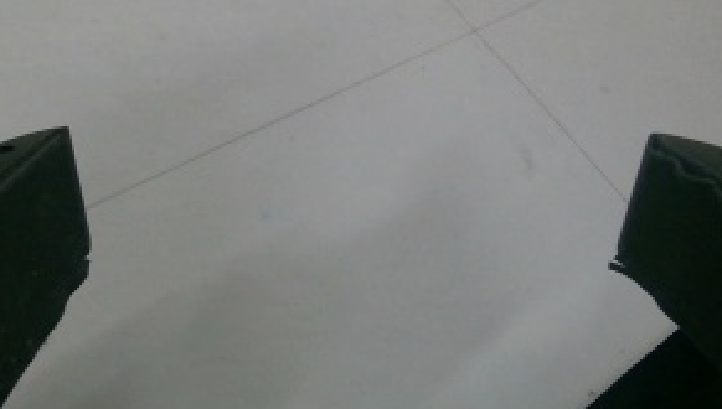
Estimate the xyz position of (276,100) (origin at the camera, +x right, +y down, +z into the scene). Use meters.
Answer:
(-0.025, -0.031, 0.159)

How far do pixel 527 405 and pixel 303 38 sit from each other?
0.123 meters

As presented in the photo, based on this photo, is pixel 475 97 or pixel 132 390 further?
pixel 475 97

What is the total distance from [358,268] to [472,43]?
92 mm

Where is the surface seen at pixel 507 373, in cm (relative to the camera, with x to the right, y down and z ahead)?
(3.6, 4.2, 13.8)

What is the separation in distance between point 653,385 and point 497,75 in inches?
3.97

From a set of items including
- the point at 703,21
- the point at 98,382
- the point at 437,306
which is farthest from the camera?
the point at 703,21

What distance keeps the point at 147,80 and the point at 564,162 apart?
0.420 ft

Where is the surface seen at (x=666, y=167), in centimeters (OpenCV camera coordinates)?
(4.3, -0.5, 7.9)

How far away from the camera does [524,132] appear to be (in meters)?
0.172

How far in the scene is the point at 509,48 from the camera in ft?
0.614

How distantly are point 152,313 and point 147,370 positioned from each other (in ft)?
0.043

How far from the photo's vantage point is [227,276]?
13.3 centimetres

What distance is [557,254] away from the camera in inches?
6.12

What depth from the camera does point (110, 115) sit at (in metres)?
0.145

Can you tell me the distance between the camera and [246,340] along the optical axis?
0.127m

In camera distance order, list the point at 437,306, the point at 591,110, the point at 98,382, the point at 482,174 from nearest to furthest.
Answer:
the point at 98,382 → the point at 437,306 → the point at 482,174 → the point at 591,110

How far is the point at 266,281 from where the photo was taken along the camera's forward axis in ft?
0.442

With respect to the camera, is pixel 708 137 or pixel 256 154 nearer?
pixel 256 154

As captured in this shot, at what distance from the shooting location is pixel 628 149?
178 mm

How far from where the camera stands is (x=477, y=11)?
192 mm
